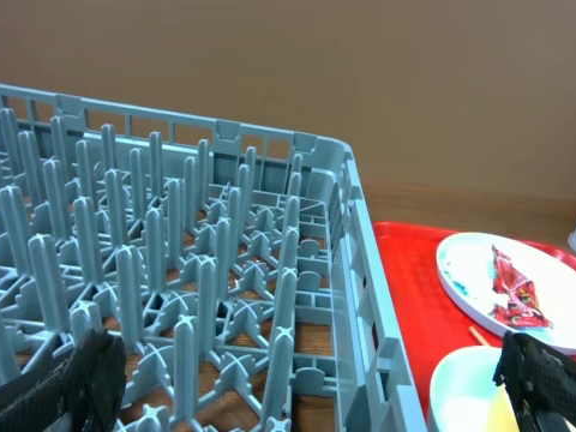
**Can you measure the spot at <208, 231> to the spot at <516, 237>? Use cm. Format: JSON**
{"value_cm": 43.2}

**I need to know which of the spot at <34, 244> and the spot at <257, 132> is farther from the camera. Format: JSON**
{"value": "spot at <257, 132>"}

**What is the depth value of the spot at <208, 231>? Use cm. Format: JSON**
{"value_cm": 39.0}

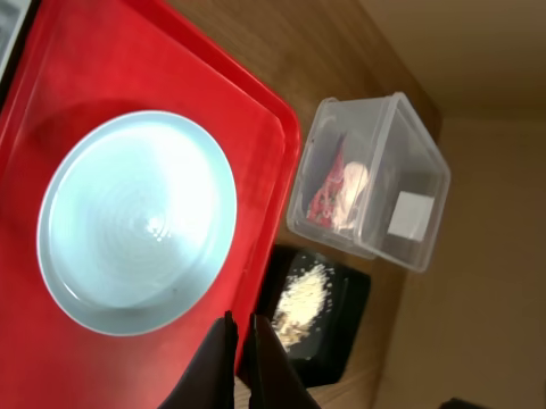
**Can you measure the spot at <57, 238> to the spot at <454, 151>? Use cm. Format: JSON**
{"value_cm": 84.8}

**I need to know which of the spot at <499, 298> and the spot at <89, 312> is farther from the camera. Format: JSON**
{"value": "spot at <499, 298>"}

**What is the depth value of the spot at <182, 278>? Use cm. Format: JSON**
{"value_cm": 34.4}

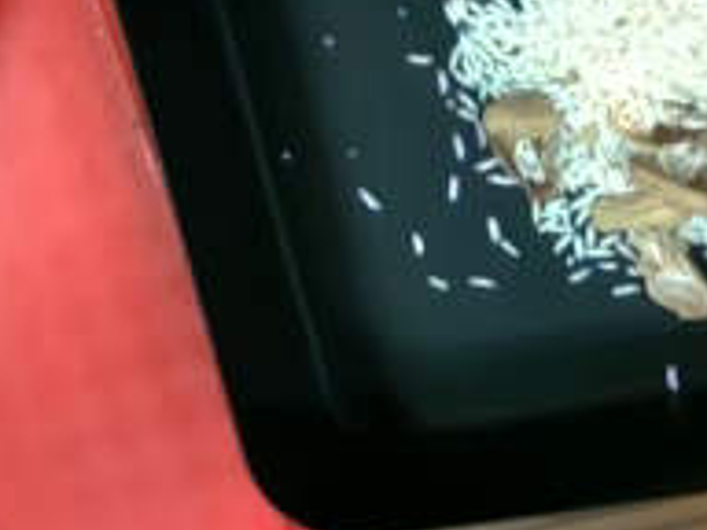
**Can you measure the spot at <307, 274> to the spot at <627, 182>? Use cm. Format: JSON**
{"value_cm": 8.9}

**I need to know which of the spot at <200, 185> and the spot at <68, 366> is farther from the camera. Format: JSON**
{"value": "spot at <68, 366>"}

**What is the depth value of the spot at <627, 182>? Use cm. Format: JSON**
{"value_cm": 29.1}

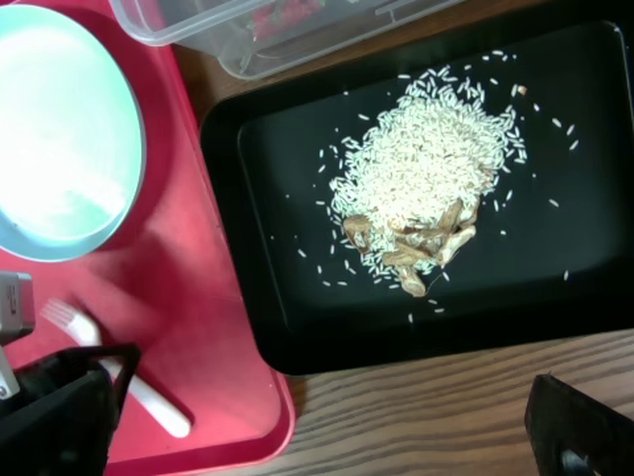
**Can you measure the spot at <79, 258> to the spot at <95, 287>? Use cm. Format: JSON**
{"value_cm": 2.7}

**What is the depth value of the spot at <562, 360>? Use cm. Format: JSON**
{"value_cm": 28.8}

